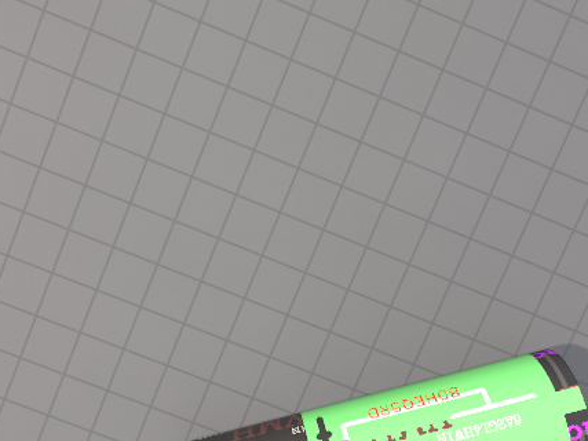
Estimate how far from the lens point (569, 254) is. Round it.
~0.16 m.
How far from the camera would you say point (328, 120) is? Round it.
~0.15 m.
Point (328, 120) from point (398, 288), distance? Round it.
~0.03 m.
